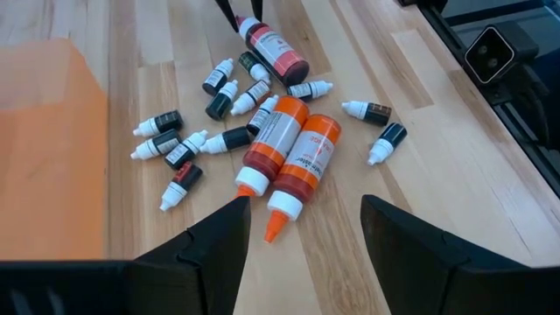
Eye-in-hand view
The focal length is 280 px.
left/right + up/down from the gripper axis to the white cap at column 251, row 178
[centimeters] left: 3.6 and down: 4.0
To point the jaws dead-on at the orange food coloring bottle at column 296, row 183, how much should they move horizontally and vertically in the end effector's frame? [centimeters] right: 0.1 and down: 4.1
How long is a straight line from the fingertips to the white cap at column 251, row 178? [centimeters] 13.3
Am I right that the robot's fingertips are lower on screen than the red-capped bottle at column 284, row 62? yes
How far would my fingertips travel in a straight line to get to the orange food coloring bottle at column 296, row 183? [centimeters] 12.1
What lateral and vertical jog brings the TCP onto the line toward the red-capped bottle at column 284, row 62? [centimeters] left: 0.8 and up: 5.1
